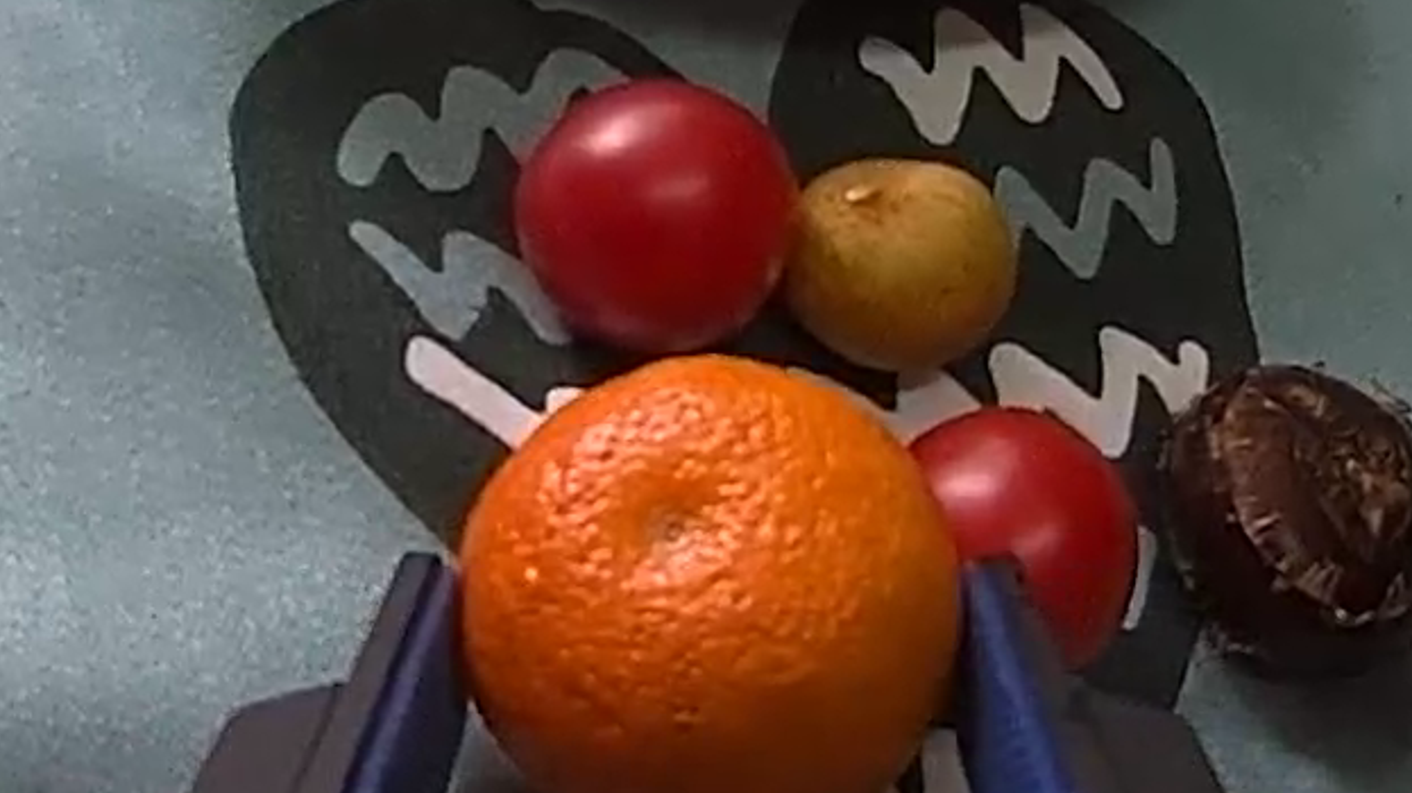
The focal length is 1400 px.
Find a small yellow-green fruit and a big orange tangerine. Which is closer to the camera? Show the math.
Small yellow-green fruit: at (898, 268), depth ≈ 15.5 cm
Big orange tangerine: at (706, 597), depth ≈ 10.5 cm
Comparison: 10.5 < 15.5
Closer to the camera: big orange tangerine
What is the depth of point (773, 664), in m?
0.104
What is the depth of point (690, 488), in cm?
11.1
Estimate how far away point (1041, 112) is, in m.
0.202
